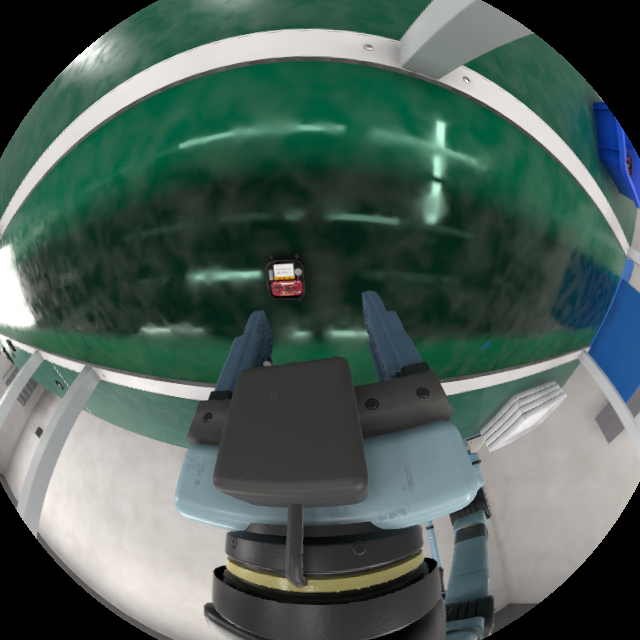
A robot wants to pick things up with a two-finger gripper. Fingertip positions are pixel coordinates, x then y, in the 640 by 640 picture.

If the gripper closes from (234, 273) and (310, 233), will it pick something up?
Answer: No

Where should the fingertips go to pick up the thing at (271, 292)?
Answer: [[257, 277], [316, 276]]

